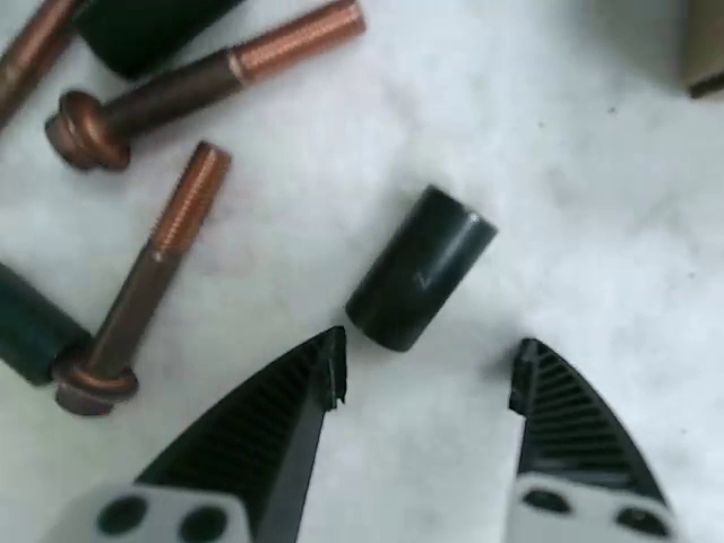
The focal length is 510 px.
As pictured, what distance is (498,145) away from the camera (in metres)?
0.119

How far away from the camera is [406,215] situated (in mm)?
125

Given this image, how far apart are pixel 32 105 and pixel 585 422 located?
0.499 ft

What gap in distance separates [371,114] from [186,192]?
48mm

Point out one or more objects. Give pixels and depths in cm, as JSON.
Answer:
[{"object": "lone black sleeve", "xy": [420, 267], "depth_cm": 11.7}]

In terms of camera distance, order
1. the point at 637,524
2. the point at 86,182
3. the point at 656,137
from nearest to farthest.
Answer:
the point at 637,524, the point at 656,137, the point at 86,182

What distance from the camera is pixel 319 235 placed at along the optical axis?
0.426 ft

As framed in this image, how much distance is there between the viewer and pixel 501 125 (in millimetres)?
118

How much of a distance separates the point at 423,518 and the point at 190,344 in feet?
0.265

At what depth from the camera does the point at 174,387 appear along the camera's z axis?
0.477ft

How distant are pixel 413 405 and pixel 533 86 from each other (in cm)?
8.4

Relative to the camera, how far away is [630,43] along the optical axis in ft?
0.366

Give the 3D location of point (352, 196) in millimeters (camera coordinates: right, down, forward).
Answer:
(-5, -19, 126)

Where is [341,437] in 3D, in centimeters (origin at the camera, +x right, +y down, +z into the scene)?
(-0.9, 4.6, 14.1)

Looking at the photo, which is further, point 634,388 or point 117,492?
point 634,388

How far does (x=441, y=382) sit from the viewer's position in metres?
0.134

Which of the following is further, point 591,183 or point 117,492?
point 591,183

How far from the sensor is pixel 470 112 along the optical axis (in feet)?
0.389
